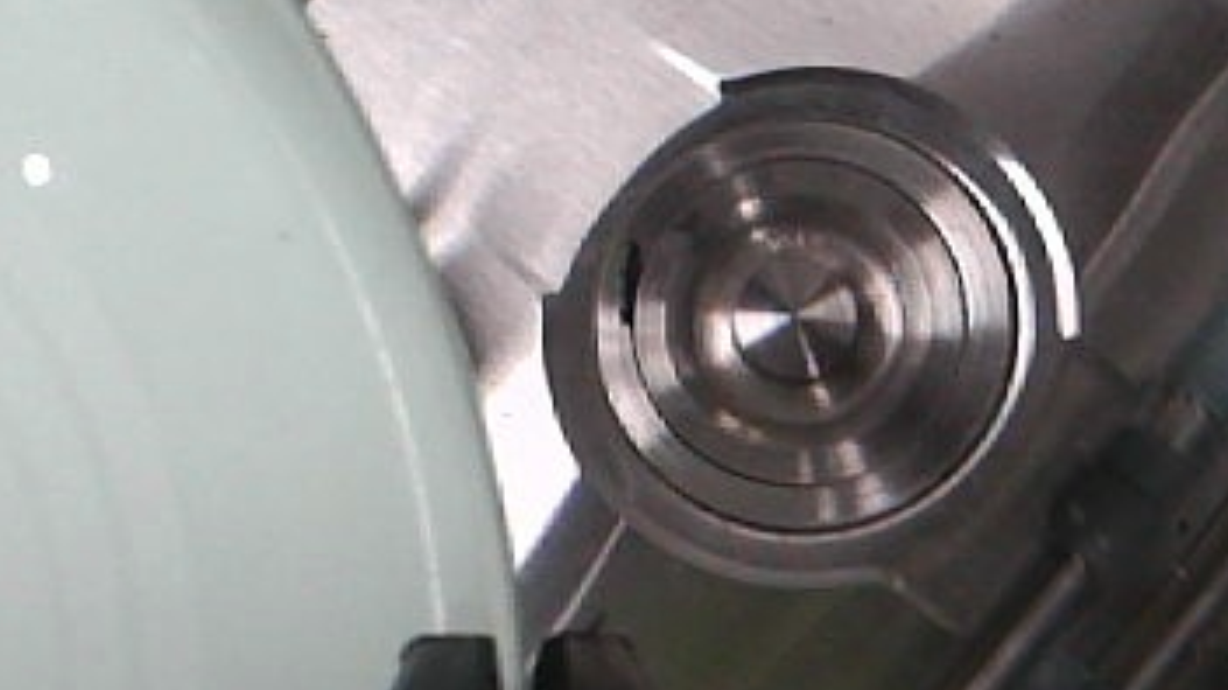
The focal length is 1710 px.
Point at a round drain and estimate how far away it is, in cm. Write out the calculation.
Pixel: (799, 316)
Endpoints: (634, 523), (964, 127)
Apparent size = √((964 − 634)² + (523 − 127)²) = 515 px
Real size ≈ 13.6 cm
Depth = focal length × real size / apparent size = 1710 × 13.6 / 515 = 45.2 cm
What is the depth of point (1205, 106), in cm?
43.7
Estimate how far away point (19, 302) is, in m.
0.146
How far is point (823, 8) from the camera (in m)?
0.470
